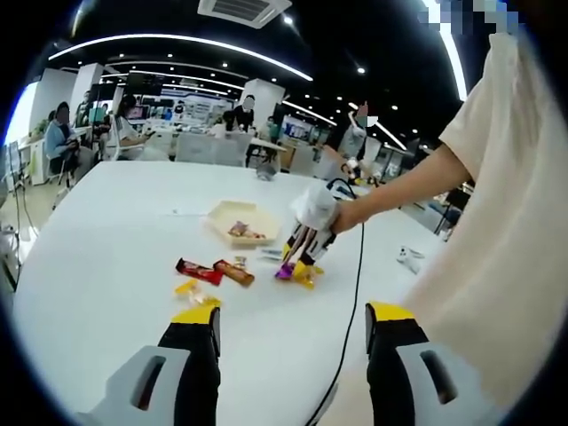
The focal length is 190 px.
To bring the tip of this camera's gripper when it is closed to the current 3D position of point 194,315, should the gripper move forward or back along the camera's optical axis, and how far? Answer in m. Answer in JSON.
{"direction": "back", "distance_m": 0.037}

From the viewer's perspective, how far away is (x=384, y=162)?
4851mm

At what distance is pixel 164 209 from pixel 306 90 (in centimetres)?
597.2

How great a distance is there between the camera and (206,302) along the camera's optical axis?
272 mm

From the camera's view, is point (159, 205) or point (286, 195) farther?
point (286, 195)

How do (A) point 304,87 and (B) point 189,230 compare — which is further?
(A) point 304,87

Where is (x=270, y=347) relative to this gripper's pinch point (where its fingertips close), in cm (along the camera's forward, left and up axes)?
(12.5, 2.8, -15.4)

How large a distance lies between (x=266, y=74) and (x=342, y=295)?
6036mm

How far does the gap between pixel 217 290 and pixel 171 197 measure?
1.360 feet

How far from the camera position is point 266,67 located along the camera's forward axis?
387.7cm

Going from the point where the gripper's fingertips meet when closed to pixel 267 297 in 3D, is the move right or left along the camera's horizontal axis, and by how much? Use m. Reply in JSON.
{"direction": "left", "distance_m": 0.040}

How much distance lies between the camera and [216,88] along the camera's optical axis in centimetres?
474.1

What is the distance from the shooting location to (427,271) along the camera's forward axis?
66.1 cm

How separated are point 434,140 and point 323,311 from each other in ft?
20.747

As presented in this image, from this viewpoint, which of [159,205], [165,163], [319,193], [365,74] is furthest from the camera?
[365,74]

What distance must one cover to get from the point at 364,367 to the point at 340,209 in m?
0.306

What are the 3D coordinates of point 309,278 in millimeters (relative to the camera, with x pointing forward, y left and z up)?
(428, -47, -138)

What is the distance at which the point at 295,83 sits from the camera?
4.550 meters

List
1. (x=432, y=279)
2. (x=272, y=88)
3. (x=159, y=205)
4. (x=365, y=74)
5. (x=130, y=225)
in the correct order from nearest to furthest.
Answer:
1. (x=130, y=225)
2. (x=159, y=205)
3. (x=432, y=279)
4. (x=365, y=74)
5. (x=272, y=88)

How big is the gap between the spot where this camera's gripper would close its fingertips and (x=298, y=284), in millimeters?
299

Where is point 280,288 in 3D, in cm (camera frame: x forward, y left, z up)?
(37.7, 2.0, -14.6)

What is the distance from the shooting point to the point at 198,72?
4146 mm

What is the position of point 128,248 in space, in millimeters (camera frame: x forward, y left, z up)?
(300, 358, -65)

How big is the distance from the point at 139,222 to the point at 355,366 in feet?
1.951

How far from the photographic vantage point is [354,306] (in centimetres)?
38.5

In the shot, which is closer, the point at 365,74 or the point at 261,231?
the point at 261,231

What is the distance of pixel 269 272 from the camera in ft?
1.351
